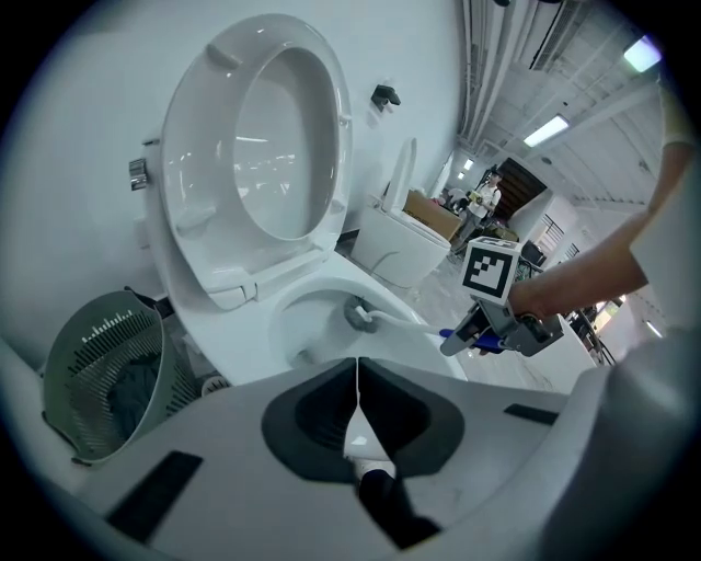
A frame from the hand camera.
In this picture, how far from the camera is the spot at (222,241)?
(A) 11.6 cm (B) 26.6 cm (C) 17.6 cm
C
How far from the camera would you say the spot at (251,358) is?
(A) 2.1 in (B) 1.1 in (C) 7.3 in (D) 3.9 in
C
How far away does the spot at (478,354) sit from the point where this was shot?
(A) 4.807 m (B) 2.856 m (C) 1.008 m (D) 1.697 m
C
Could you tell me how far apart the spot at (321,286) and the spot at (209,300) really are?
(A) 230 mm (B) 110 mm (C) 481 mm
A
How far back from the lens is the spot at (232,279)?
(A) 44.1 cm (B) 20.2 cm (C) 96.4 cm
B
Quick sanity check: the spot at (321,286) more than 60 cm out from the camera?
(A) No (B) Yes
A
